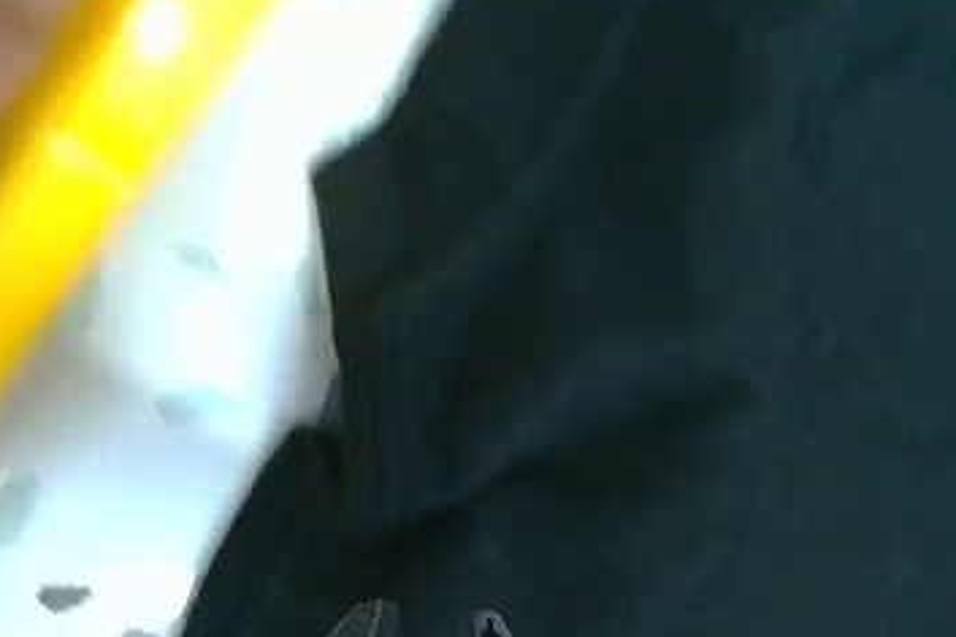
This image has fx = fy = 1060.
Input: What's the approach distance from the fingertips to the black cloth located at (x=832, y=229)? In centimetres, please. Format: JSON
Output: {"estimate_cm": 9.5}
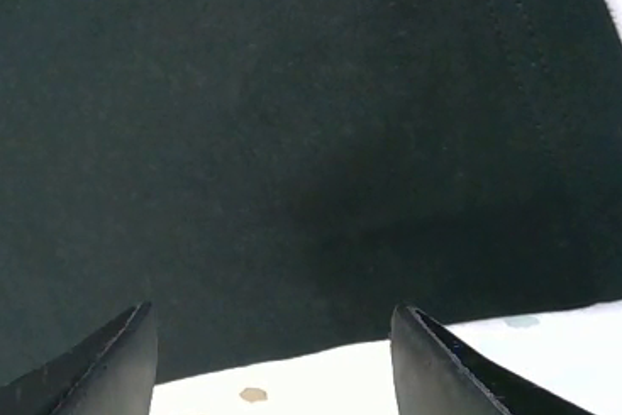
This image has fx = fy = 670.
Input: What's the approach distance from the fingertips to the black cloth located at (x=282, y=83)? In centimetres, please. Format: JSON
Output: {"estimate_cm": 5.2}
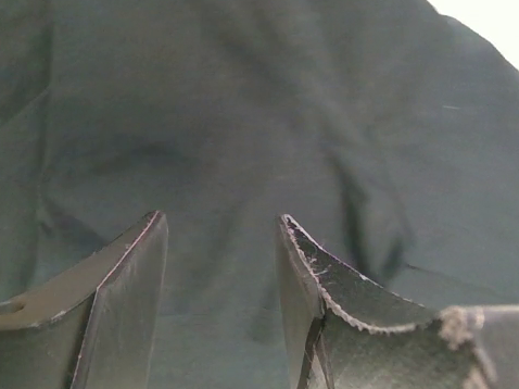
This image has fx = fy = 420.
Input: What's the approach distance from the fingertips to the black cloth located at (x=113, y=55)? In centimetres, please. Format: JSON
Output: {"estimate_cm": 5.3}
